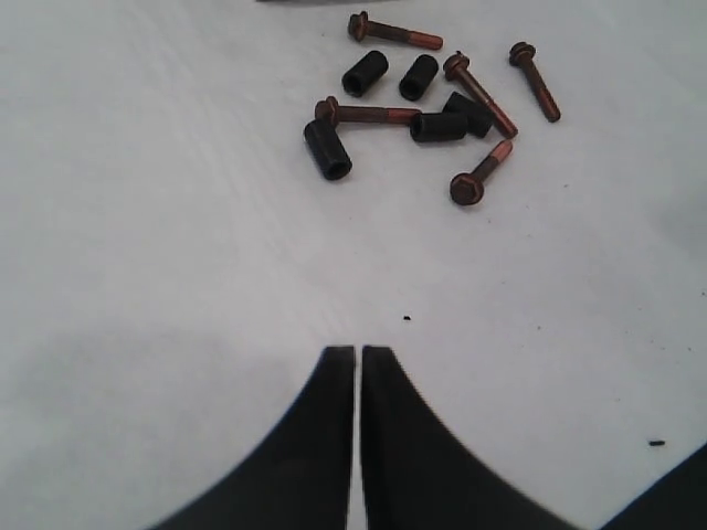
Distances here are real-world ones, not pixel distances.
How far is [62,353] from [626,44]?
0.535 m

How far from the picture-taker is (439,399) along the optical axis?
25.9 cm

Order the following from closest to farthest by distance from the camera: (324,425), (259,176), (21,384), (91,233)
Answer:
(324,425) → (21,384) → (91,233) → (259,176)

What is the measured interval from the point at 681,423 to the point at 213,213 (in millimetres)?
267

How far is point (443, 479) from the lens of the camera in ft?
0.227

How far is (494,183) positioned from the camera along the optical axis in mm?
363

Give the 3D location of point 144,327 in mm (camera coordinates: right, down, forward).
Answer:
(-94, 38, 244)

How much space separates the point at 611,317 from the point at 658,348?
1.18 inches

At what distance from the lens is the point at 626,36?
529 mm

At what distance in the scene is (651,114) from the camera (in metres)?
0.462

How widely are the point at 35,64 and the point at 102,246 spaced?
0.140 m

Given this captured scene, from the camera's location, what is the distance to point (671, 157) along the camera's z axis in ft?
1.413

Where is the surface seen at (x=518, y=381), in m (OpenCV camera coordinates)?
(0.083, 0.071, 0.276)

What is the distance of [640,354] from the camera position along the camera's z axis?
1.002ft

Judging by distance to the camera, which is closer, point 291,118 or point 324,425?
point 324,425

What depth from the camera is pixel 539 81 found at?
1.383 feet

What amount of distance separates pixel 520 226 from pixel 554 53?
22.5 centimetres

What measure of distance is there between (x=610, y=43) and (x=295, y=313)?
426 mm

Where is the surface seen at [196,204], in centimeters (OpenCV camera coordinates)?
(-8.5, -2.0, 29.2)

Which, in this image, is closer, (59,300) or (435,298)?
(59,300)

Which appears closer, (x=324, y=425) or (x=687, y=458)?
(x=324, y=425)

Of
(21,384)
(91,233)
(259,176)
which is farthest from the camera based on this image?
(259,176)

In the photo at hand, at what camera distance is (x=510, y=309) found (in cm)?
30.2
